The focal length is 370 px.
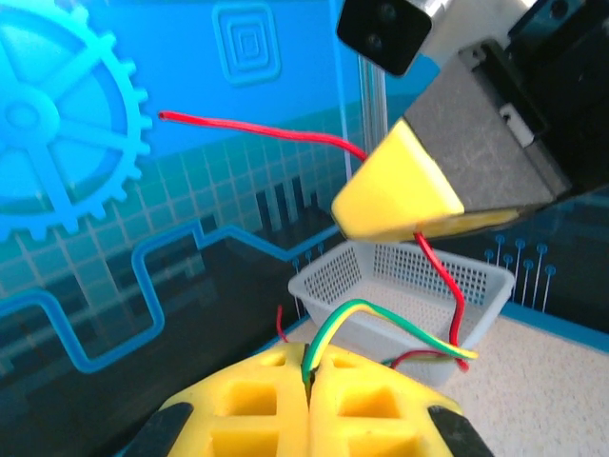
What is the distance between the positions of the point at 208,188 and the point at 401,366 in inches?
16.98

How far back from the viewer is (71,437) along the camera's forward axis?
51.9 centimetres

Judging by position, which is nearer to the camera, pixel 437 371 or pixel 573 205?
pixel 437 371

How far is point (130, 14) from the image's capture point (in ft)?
1.531

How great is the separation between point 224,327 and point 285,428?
64.1 centimetres

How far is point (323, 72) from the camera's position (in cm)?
70.3

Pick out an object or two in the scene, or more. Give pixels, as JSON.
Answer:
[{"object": "yellow-green cable", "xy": [381, 312]}]

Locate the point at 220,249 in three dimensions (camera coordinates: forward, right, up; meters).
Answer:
(0.629, -0.143, -0.037)

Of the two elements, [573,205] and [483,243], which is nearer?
[573,205]

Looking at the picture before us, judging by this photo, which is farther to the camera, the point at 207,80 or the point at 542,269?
the point at 542,269

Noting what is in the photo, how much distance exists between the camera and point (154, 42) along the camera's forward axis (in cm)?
49.2

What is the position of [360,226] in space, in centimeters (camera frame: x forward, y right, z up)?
(12.4, 1.9, 0.1)

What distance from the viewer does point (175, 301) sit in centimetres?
59.0

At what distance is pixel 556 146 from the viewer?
12.7 centimetres

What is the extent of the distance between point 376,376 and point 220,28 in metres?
0.594

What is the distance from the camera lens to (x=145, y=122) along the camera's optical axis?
19.91 inches

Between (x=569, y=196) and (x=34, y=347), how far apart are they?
1.889 feet

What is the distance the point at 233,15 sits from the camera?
0.560m
